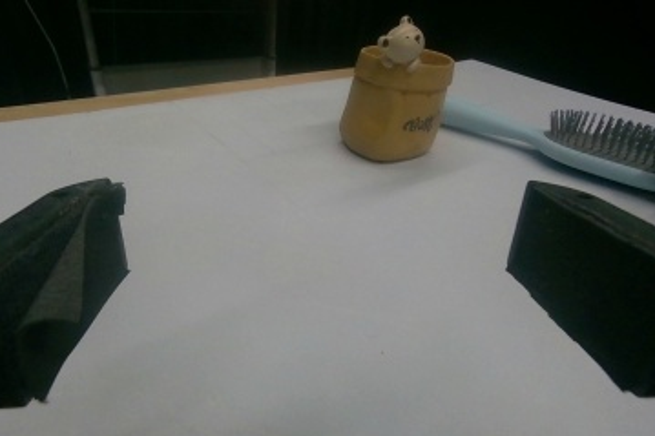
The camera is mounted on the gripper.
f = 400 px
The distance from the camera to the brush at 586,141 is 0.339 m.
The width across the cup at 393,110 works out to 0.075 m.
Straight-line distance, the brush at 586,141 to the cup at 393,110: 0.181 m.
